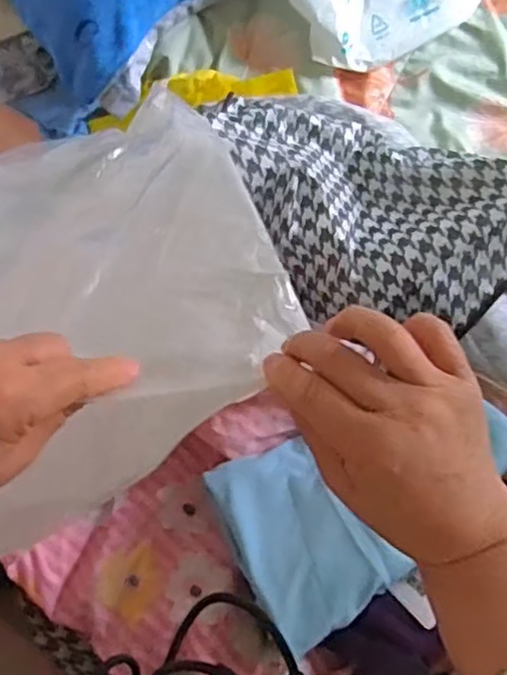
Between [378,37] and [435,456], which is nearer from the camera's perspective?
[435,456]

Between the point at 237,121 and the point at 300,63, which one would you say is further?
the point at 300,63

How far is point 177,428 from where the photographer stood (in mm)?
371

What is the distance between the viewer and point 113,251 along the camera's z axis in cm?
41.8

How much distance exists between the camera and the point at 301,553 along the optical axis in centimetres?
63.9

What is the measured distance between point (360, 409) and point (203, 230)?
0.168 m

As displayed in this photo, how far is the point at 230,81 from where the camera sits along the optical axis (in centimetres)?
80.6

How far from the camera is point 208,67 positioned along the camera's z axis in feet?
2.713

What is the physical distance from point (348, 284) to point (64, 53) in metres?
0.416

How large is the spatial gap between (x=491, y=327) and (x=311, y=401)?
423 mm

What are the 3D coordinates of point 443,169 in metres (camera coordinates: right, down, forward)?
(0.186, -0.165, 0.671)

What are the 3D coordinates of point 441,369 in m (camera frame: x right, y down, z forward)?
(0.085, 0.013, 0.323)

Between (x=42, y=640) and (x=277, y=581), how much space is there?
282 millimetres

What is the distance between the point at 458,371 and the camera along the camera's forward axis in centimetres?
32.2

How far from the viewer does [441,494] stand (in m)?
0.315

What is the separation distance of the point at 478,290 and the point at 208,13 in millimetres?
477

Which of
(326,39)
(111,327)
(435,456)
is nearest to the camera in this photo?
(435,456)

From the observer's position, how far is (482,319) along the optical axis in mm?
687

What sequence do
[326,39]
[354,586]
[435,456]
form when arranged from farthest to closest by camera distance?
[326,39] > [354,586] > [435,456]

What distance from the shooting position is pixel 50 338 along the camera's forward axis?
12.99 inches

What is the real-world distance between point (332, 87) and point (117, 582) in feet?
1.962

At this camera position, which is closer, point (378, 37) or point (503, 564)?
point (503, 564)

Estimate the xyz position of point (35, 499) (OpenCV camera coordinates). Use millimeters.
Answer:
(-119, 86, 389)
